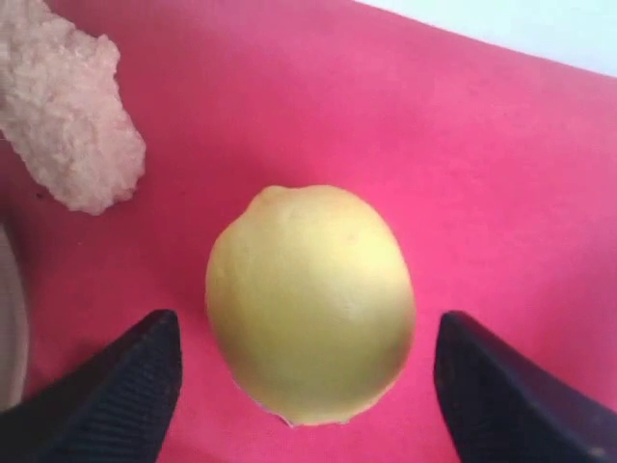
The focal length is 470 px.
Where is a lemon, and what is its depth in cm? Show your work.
Pixel: (308, 289)
Edge pixels: (310, 186), (310, 424)
Size in pixels = 424 − 186 = 238 px
True size ≈ 6.0 cm
Distance = focal length × true size / size in pixels = 470 × 6.0 / 238 = 11.8 cm
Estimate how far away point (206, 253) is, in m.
0.16
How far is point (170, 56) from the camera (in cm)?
15.4
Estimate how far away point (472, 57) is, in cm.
14.5
